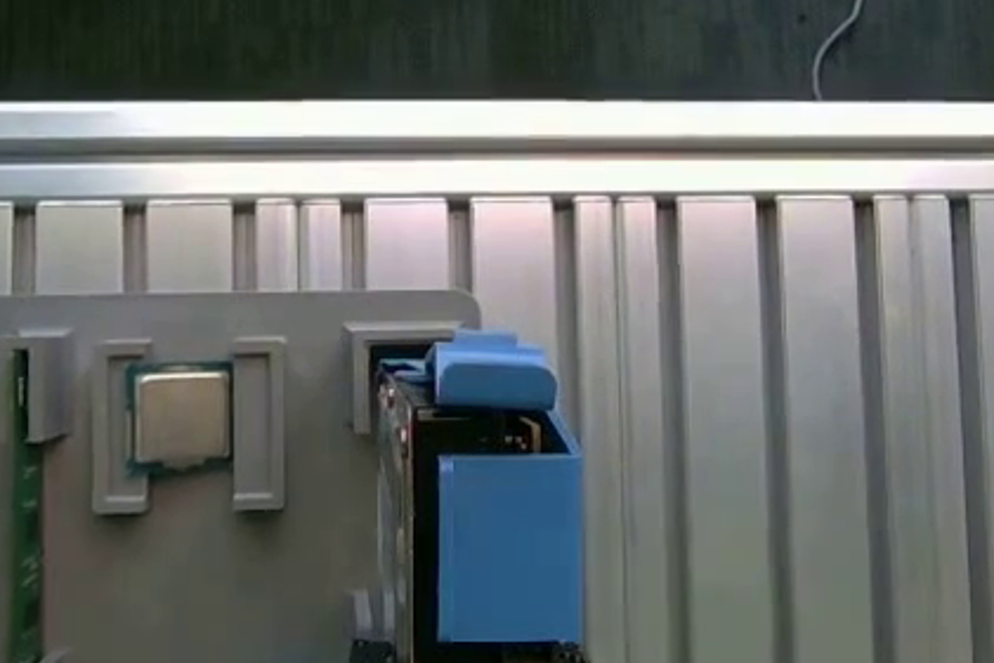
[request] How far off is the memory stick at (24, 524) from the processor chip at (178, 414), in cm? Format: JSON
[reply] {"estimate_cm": 6.0}
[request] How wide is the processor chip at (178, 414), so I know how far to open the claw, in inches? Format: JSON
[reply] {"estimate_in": 1.3}
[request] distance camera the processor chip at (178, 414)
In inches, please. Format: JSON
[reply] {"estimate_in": 12.5}
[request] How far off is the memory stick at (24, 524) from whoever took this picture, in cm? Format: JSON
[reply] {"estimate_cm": 30.4}
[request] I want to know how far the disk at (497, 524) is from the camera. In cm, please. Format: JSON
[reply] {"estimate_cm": 12.5}
